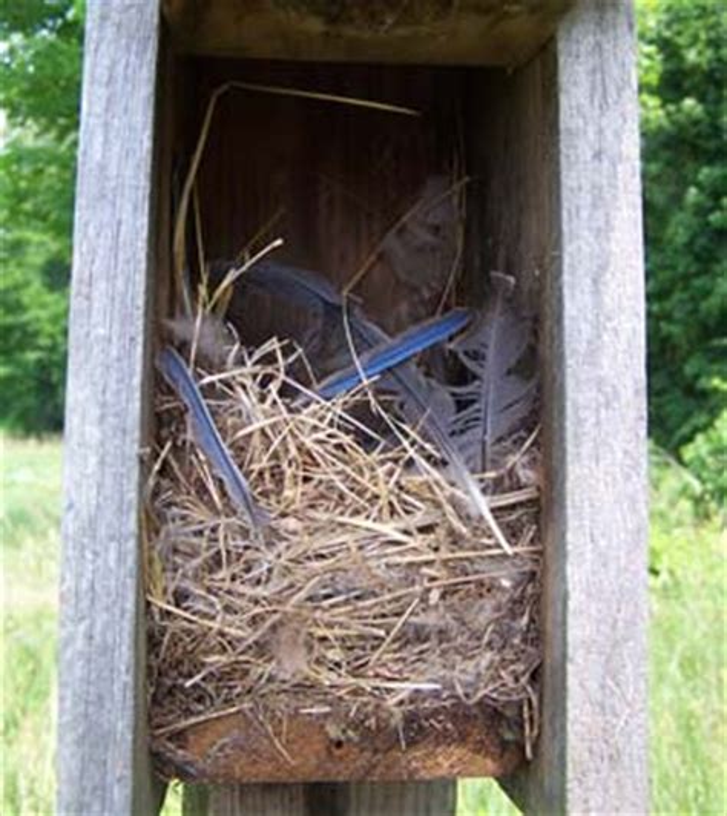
The physical length of the blue feather at (x=399, y=376) comes to roughly 0.125 m.
The width across the bird nest works out to 0.120 m.
To grasp the gray feather at (x=493, y=378), the gripper must open about 0.026 m.
